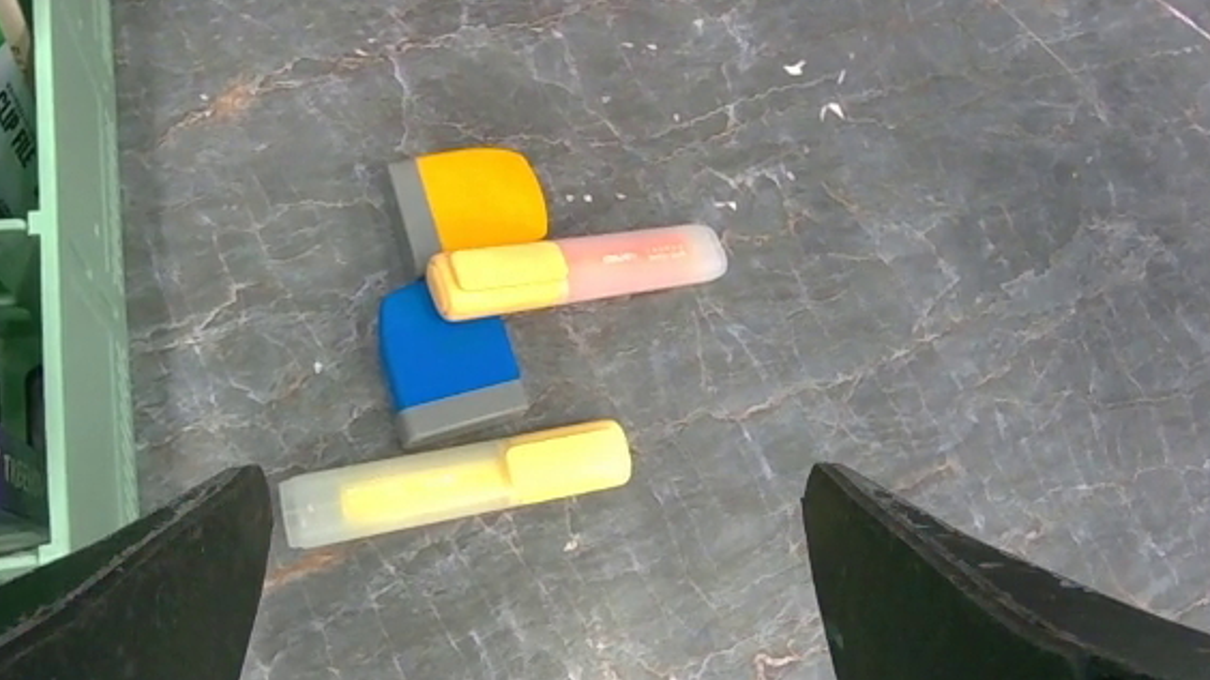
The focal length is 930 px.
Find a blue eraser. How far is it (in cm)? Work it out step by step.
Location: (449, 359)
Endpoints: (432, 301), (467, 430)
Apparent span = sqrt((467 - 432)^2 + (430 - 301)^2) = 134 px
True span ≈ 4.4 cm
Distance = focal length * true span / apparent span = 930 * 4.4 / 134 = 30.5 cm
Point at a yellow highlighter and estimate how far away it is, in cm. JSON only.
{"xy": [417, 490], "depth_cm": 30.2}
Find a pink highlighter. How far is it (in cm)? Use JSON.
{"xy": [505, 279], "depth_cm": 30.4}
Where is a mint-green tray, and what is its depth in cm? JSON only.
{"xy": [37, 258], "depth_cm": 23.8}
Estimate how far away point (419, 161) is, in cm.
32.2
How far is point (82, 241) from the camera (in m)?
0.254
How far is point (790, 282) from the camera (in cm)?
37.2
